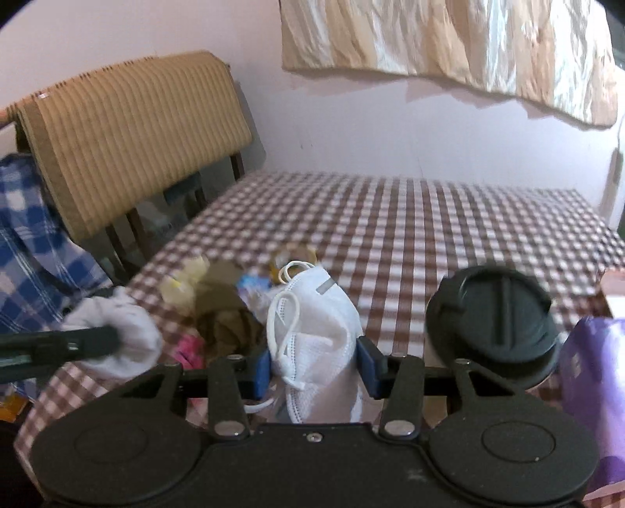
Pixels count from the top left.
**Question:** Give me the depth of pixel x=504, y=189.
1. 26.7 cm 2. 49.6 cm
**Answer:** 2. 49.6 cm

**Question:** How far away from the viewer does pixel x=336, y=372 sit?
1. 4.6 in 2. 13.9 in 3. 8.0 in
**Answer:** 1. 4.6 in

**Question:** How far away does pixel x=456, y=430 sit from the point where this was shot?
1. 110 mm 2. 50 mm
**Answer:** 2. 50 mm

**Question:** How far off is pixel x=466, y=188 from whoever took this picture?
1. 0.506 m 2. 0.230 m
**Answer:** 1. 0.506 m

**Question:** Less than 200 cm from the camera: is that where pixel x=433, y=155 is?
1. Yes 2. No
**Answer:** 1. Yes

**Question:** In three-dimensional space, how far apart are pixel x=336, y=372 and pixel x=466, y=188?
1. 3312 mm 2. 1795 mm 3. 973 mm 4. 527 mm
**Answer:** 4. 527 mm

